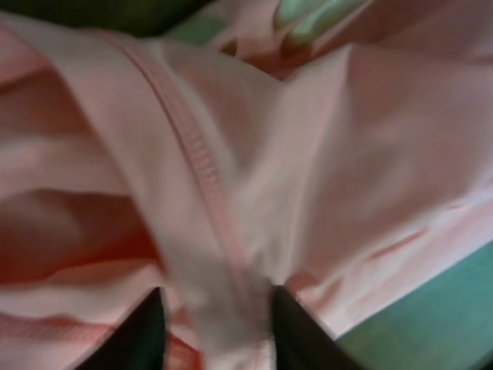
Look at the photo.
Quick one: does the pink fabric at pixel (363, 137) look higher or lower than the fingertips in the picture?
higher
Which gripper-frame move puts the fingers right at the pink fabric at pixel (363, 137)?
right: 6 cm, up: 3 cm and forward: 5 cm
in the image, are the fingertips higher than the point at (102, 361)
yes
